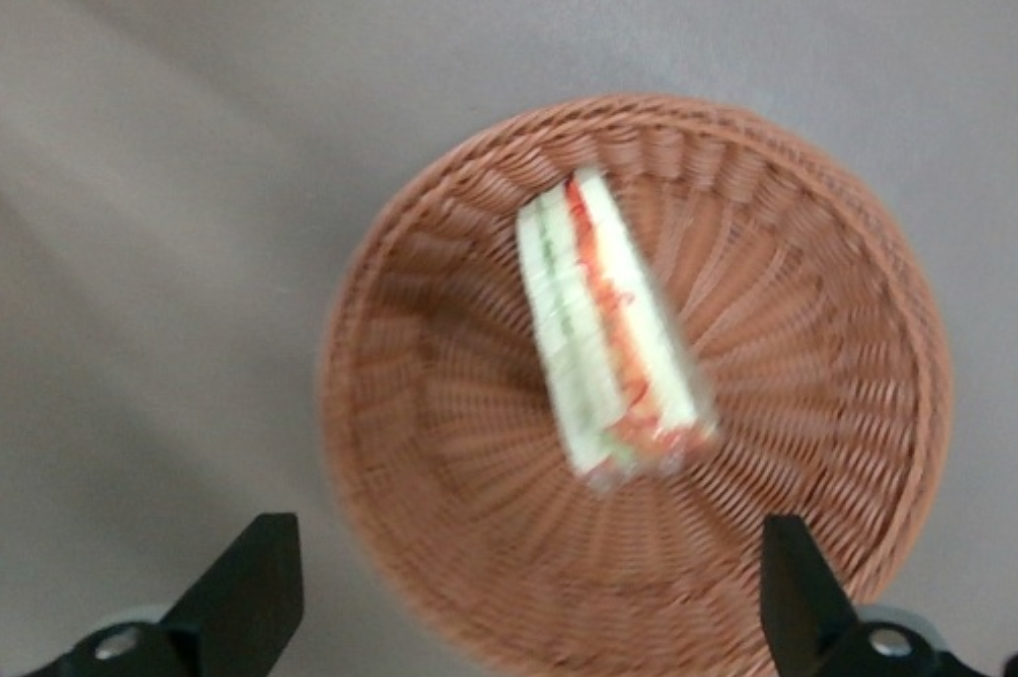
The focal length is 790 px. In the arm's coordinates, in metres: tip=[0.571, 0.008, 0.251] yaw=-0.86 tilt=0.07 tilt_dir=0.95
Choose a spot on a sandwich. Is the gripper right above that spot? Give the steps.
Sandwich: at (607, 329)
Spot straight below the gripper: (569, 374)
Error right in the image ≈ 0.015 m
Error up in the image ≈ 0.016 m
Image right, in the arm's axes = (cos(yaw), sin(yaw)) = (cos(-0.86), sin(-0.86)) = (0.652, -0.758)
Image up, in the arm's axes = (-sin(yaw), cos(yaw)) = (0.758, 0.652)
Move = error right * image right + error up * image up = 0.015 * (0.652, -0.758) + 0.016 * (0.758, 0.652) = (0.022, -0.001) m
Target = tip + move = (0.571, 0.008) + (0.022, -0.001) = (0.593, 0.007) m
Length of the move = sqrt(0.022^2 + (-0.001)^2) = 0.022 m
Lined up (within 0.02 m)? 0.022 >= 0.02, so no
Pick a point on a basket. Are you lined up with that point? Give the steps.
Basket: at (793, 388)
Spot straight below the gripper: (569, 374)
Error right in the image ≈ 0.110 m
Error up in the image ≈ -0.030 m
Image right, in the arm's axes = (cos(yaw), sin(yaw)) = (cos(-0.86), sin(-0.86)) = (0.652, -0.758)
Image up, in the arm's axes = (-sin(yaw), cos(yaw)) = (0.758, 0.652)
Move = error right * image right + error up * image up = 0.110 * (0.652, -0.758) + (-0.030) * (0.758, 0.652) = (0.049, -0.103) m
Target = tip + move = (0.571, 0.008) + (0.049, -0.103) = (0.620, -0.095) m
Length of the move = sqrt(0.049^2 + (-0.103)^2) = 0.114 m
Lined up (within 0.02 m)? 0.114 >= 0.02, so no
